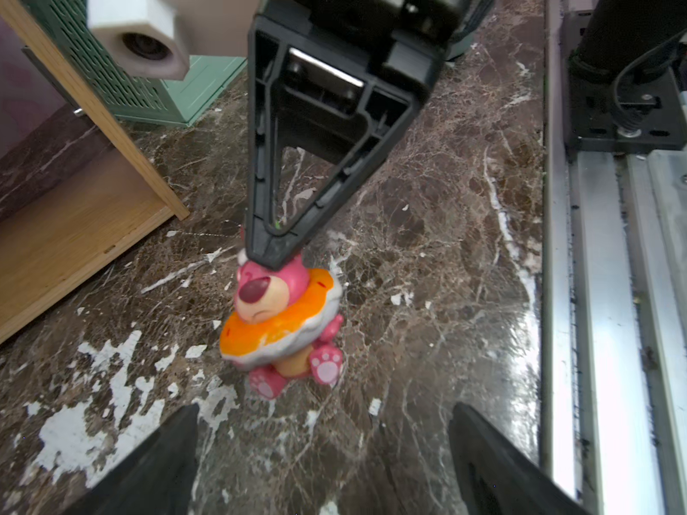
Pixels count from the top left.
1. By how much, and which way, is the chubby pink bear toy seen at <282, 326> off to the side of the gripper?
Left by 1.5cm
